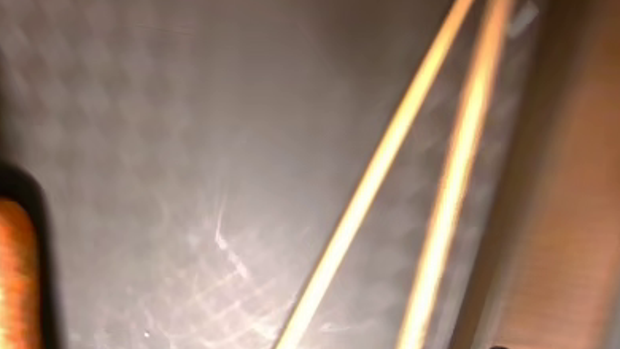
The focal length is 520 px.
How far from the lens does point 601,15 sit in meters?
0.194

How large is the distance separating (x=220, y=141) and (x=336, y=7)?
69 millimetres

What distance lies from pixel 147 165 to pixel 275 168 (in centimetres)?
5.4

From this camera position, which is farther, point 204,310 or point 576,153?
point 204,310

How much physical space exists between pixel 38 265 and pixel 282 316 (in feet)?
0.371

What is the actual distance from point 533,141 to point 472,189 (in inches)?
1.15

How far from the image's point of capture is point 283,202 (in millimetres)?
214

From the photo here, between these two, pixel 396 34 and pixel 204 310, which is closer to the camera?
pixel 396 34

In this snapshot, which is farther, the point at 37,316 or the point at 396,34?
the point at 37,316

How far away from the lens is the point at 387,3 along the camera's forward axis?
0.196 metres

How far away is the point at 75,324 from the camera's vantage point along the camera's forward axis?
233 mm

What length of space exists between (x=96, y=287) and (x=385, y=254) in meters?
0.131

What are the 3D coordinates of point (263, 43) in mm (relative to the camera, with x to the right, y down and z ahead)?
(-18, -50, 201)

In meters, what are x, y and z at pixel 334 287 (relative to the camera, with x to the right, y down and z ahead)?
(0.010, 0.049, 0.221)

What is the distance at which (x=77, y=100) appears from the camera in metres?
0.210

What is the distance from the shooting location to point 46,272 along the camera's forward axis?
22.8cm

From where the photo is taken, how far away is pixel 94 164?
0.707ft

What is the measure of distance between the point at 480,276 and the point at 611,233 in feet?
0.179

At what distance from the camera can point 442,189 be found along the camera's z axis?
20.9 centimetres

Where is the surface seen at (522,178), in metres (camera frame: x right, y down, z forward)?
(0.084, 0.002, 0.208)

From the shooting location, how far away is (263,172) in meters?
0.212
